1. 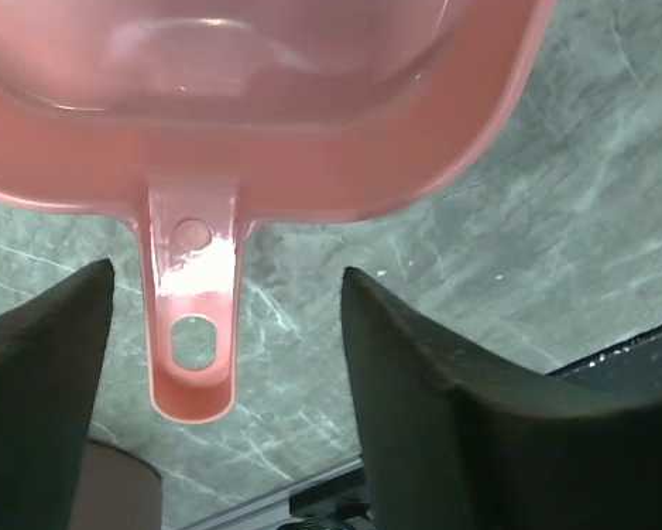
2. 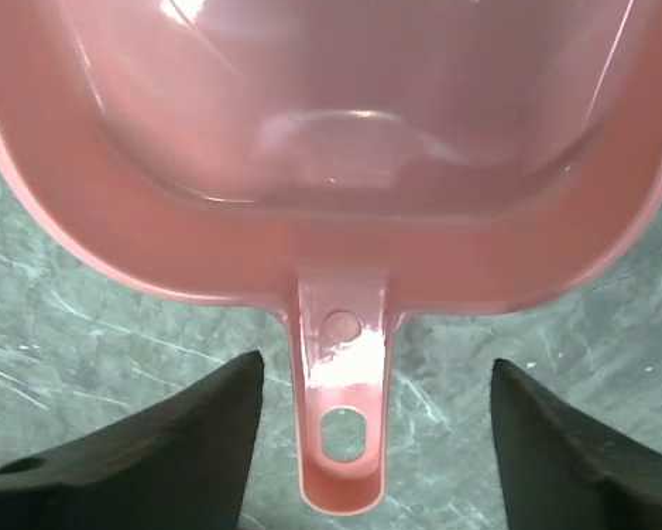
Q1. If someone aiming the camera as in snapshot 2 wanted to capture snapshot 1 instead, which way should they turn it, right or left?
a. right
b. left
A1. a

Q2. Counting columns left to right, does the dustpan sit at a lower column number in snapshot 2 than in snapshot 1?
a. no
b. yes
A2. a

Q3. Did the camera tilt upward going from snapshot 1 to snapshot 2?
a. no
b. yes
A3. b

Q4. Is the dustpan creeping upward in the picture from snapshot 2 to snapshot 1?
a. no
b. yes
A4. b

